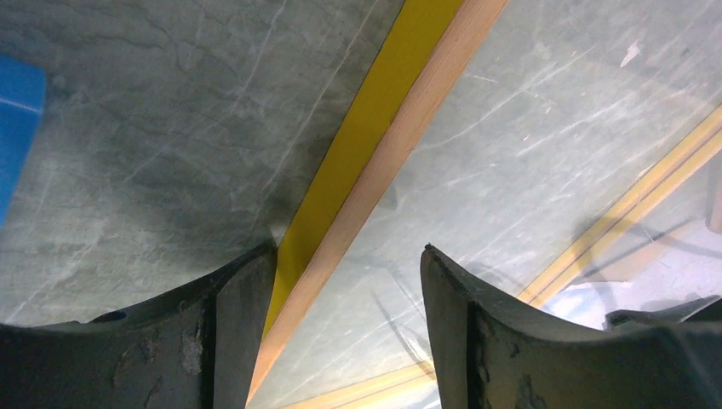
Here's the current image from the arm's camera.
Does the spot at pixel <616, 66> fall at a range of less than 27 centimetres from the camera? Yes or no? Yes.
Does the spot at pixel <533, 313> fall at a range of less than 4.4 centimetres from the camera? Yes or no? No.
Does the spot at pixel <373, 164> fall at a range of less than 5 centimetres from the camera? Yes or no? No.
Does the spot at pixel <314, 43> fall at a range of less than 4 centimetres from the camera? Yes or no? No.
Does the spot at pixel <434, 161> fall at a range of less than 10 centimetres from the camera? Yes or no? No.
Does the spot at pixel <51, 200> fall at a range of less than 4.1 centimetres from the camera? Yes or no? No.
